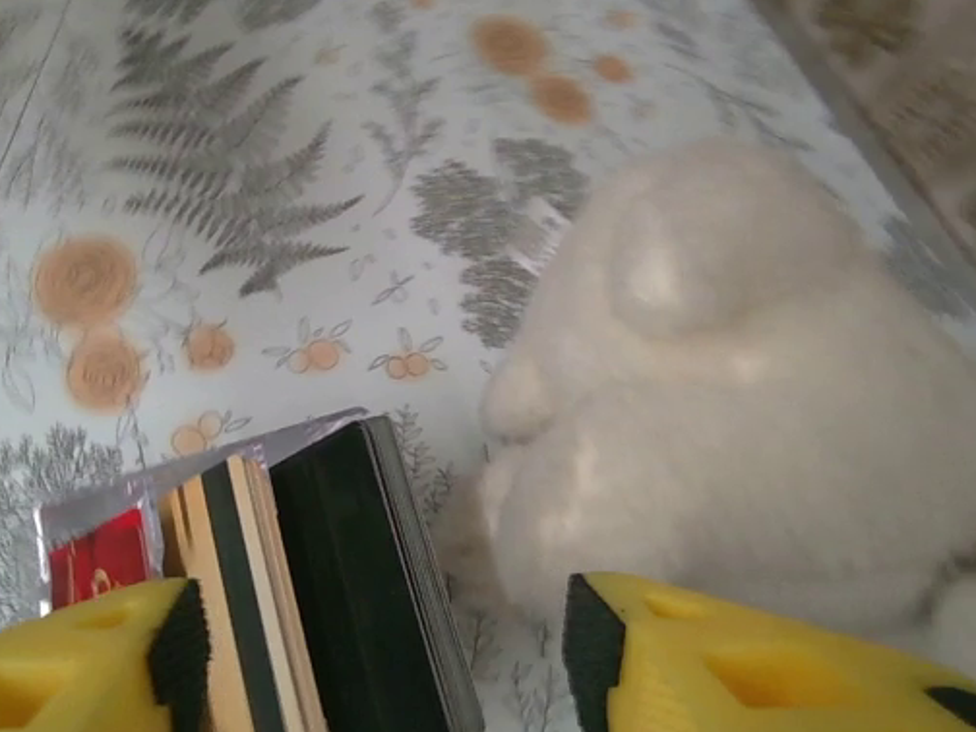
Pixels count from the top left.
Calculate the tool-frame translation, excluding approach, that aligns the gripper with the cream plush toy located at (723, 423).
Move the gripper 8.1 cm to the right and 2.5 cm down.

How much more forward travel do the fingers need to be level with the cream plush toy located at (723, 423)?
It's 8.2 cm.

